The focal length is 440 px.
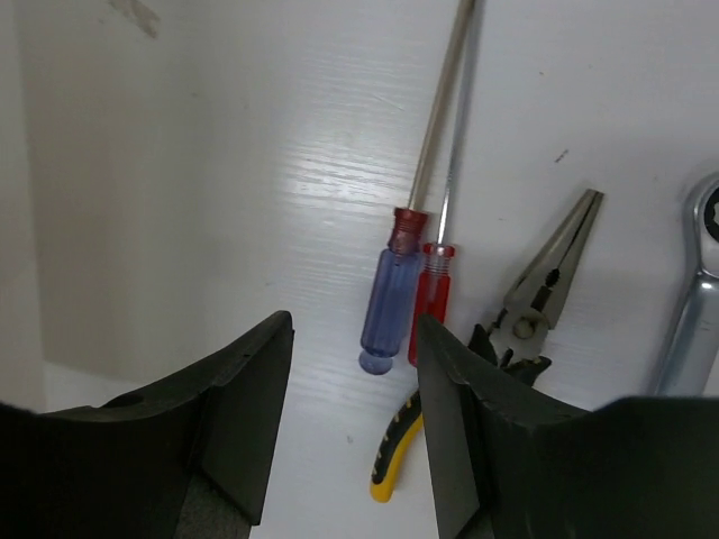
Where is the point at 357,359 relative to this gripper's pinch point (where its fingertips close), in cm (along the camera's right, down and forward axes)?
(0.0, 2.5, 5.8)

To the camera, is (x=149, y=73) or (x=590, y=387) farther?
(x=149, y=73)

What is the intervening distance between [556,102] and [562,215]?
0.145ft

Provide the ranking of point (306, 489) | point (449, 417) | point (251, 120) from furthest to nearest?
point (306, 489) → point (251, 120) → point (449, 417)

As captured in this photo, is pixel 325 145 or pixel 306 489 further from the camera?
pixel 306 489

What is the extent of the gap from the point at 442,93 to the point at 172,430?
6.37 inches

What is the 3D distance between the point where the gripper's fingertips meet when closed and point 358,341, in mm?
59

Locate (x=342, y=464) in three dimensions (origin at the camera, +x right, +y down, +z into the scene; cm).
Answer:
(-1.4, 9.8, 21.8)

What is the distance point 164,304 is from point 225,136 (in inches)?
3.63

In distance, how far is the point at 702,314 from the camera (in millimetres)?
168

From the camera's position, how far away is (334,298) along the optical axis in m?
0.206

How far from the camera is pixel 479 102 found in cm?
17.9

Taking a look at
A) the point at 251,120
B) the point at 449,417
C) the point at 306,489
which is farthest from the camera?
the point at 306,489

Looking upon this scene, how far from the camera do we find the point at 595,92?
0.169 meters

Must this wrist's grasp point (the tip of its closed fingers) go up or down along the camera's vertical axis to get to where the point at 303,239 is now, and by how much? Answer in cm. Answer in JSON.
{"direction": "up", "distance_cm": 3.1}

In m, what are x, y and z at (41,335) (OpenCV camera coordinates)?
(-0.188, 0.039, 0.249)

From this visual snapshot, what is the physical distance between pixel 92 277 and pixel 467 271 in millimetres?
197

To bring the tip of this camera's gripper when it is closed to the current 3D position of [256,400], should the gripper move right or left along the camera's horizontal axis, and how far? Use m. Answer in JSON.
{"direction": "left", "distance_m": 0.021}

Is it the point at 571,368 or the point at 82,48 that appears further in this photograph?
the point at 82,48

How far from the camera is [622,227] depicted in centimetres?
17.4

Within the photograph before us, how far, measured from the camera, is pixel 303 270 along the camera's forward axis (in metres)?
0.207

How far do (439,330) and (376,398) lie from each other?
9.8cm

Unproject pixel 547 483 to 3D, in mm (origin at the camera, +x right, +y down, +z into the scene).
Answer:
(19, 23, 47)

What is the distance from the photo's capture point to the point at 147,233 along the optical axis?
22.3 cm

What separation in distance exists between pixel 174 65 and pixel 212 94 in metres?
0.024

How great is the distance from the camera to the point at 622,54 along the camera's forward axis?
0.541ft

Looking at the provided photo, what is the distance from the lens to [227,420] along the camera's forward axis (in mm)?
84
